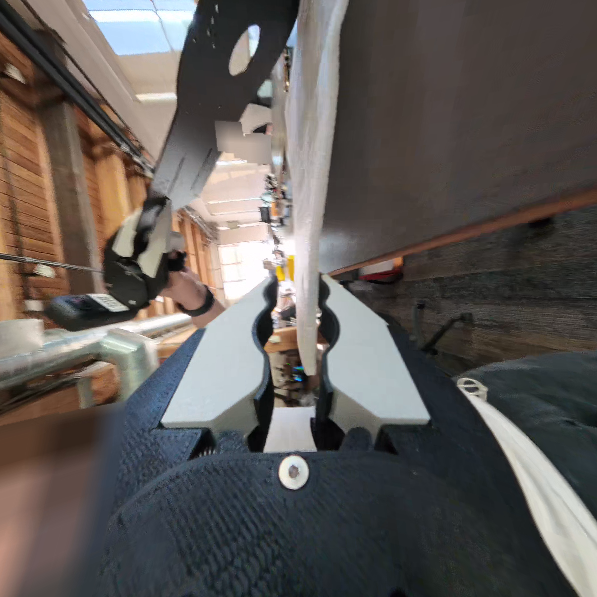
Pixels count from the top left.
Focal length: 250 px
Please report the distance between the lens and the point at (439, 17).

I'd estimate 3.4 in.

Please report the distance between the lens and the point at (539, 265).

I'd estimate 40.6 in.

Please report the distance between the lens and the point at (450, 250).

I'd estimate 59.0 in.

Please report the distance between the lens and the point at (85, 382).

I'd estimate 90.4 in.

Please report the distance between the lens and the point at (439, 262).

I'd estimate 63.5 in.

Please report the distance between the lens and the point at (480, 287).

I'd estimate 52.2 in.

